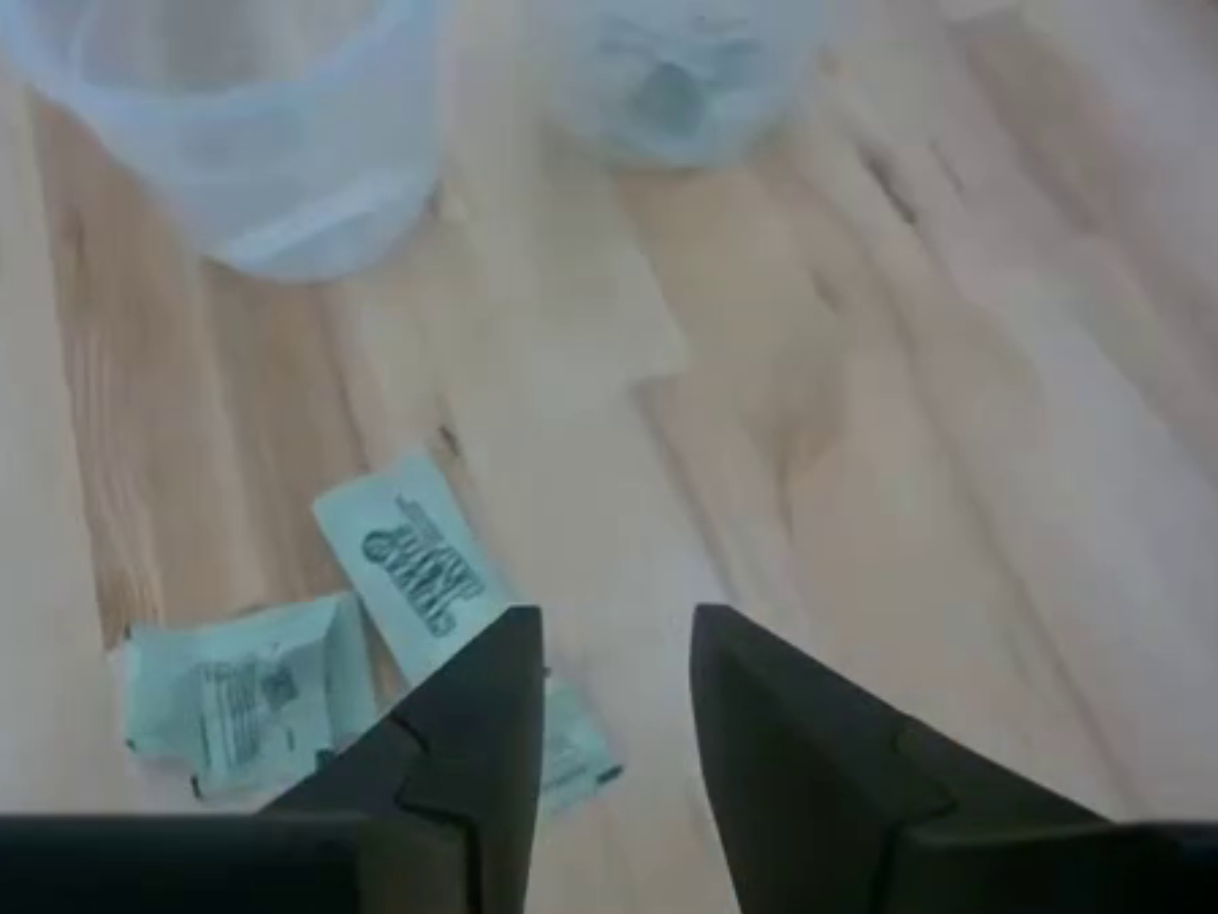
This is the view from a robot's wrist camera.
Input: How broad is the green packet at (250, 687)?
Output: Approximately 0.042 metres
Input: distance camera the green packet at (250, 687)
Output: Approximately 0.214 metres
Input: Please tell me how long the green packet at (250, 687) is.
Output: Approximately 0.061 metres
